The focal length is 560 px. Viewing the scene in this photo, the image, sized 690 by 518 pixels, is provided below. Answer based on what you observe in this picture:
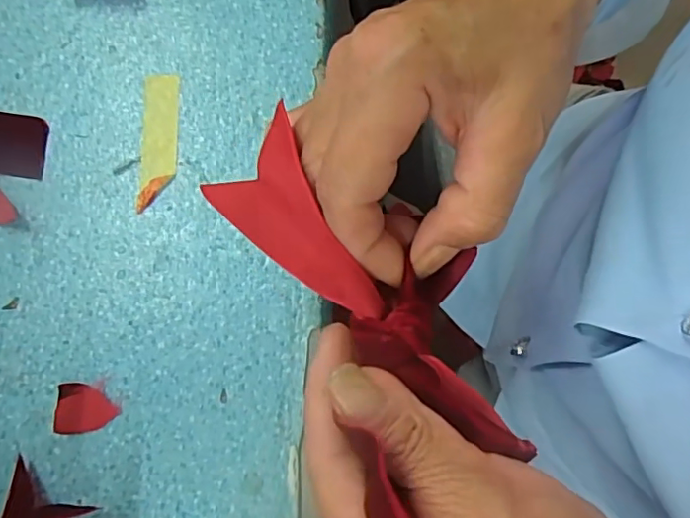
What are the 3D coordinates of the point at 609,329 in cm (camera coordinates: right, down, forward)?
(9.1, 2.4, 19.4)

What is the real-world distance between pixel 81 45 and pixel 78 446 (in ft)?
0.660

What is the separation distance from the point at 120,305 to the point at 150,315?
1.6 cm

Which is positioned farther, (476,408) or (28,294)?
(28,294)

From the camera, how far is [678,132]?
194 millimetres

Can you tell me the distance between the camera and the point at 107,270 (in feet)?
0.881

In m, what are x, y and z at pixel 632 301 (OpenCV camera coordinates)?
(0.099, 0.015, 0.194)

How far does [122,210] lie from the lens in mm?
275

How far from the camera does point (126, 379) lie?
0.256m

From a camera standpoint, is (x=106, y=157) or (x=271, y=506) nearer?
(x=271, y=506)

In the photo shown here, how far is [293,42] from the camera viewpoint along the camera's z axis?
0.294m

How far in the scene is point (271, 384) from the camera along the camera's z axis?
255mm

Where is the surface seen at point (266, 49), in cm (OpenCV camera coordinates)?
(-4.1, -10.9, 29.3)

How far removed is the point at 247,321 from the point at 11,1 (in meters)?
0.219

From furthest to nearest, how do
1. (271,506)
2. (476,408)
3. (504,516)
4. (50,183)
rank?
(50,183) → (271,506) → (476,408) → (504,516)

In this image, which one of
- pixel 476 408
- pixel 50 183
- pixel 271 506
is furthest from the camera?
pixel 50 183

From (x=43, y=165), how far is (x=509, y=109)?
9.15 inches

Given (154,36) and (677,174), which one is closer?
(677,174)

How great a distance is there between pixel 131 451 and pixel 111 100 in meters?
0.173

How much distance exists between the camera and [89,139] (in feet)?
0.931

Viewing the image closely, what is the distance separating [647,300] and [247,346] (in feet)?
0.541

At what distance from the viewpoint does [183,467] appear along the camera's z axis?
0.814 feet

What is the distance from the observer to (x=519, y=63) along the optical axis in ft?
0.518
